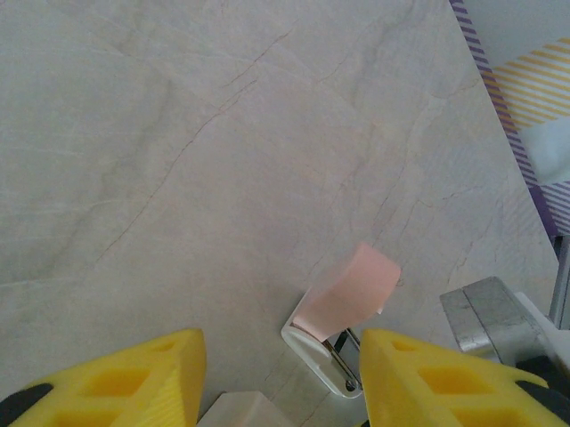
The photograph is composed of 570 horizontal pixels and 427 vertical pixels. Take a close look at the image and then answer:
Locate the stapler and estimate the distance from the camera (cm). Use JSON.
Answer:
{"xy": [346, 294], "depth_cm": 11.3}

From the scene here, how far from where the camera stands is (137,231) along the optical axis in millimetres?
132

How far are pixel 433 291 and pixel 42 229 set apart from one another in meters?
0.239

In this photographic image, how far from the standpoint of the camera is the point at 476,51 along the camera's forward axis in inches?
16.17

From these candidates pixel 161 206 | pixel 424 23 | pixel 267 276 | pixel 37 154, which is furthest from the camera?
pixel 424 23

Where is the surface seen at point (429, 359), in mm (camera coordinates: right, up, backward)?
(31, -30, -71)

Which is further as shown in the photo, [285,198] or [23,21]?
[285,198]

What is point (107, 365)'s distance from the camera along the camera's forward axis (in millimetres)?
70

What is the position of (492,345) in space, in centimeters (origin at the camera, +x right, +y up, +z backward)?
(6.2, -3.8, -10.1)

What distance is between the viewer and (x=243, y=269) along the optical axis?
0.159 meters

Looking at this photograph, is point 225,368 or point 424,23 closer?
point 225,368

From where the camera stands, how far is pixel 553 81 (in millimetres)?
388

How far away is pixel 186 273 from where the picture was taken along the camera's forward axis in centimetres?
14.2

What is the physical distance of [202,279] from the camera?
5.75 inches

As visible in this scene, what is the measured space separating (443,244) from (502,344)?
18.0 centimetres

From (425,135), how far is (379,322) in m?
0.151

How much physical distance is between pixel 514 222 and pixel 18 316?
41.4cm

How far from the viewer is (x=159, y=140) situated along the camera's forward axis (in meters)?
0.142
